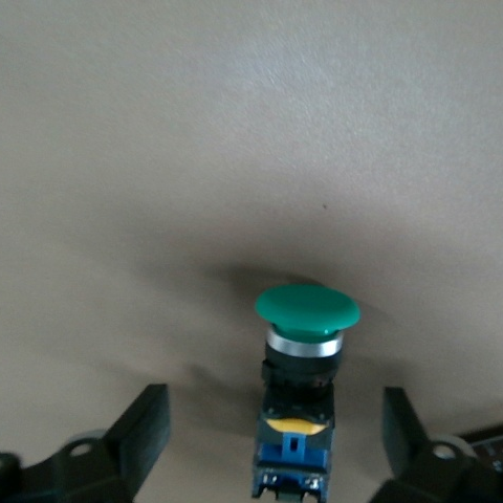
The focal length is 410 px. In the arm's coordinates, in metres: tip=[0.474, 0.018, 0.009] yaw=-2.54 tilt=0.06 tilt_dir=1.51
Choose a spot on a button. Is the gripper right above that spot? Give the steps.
Button: at (306, 367)
Going straight down, the gripper lands at: (279, 400)
Error right in the picture ≈ 0.011 m
Error up in the picture ≈ 0.025 m
Picture right, in the arm's axes = (cos(yaw), sin(yaw)) = (cos(-2.54), sin(-2.54)) = (-0.824, -0.566)
Picture up, in the arm's axes = (-sin(yaw), cos(yaw)) = (0.566, -0.824)
Move = error right * picture right + error up * picture up = 0.011 * (-0.824, -0.566) + 0.025 * (0.566, -0.824) = (0.005, -0.027) m
Goal = tip + move = (0.474, 0.018) + (0.005, -0.027) = (0.479, -0.009) m
Distance to move = sqrt(0.005^2 + (-0.027)^2) = 0.027 m
Lined up (within 0.02 m)? 0.027 >= 0.02, so no
